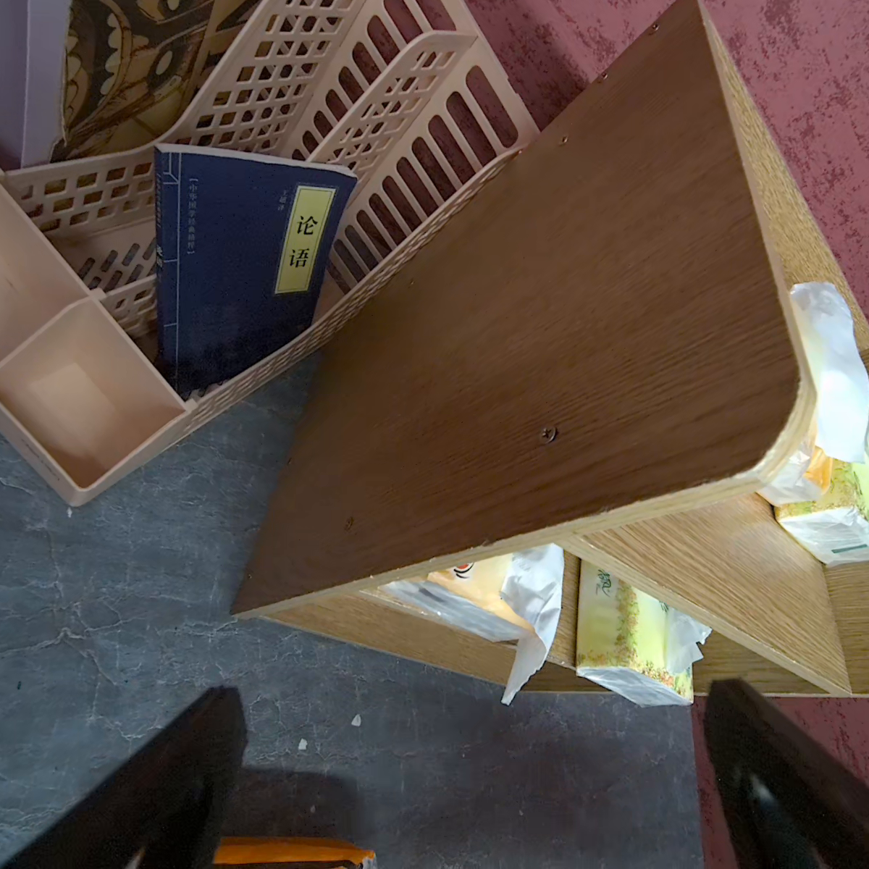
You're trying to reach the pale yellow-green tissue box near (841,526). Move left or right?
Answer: Right
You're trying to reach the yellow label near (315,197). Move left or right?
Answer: Left
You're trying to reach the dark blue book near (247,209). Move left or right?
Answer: Left
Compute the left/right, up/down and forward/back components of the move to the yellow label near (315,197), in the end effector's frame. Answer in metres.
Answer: Left: 0.118 metres, up: 0.069 metres, forward: 0.331 metres
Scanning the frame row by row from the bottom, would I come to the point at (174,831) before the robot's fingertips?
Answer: Yes
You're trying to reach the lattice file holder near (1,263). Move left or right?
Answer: Left
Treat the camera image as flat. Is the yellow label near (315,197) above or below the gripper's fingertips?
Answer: Above
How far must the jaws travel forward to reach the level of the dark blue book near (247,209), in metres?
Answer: 0.298 metres
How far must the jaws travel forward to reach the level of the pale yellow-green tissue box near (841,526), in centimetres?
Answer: 19.1 centimetres
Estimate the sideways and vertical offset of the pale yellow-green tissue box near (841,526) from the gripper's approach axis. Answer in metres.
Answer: Right: 0.234 metres, down: 0.105 metres
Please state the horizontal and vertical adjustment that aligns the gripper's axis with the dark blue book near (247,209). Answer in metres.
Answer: Left: 0.156 metres, up: 0.064 metres
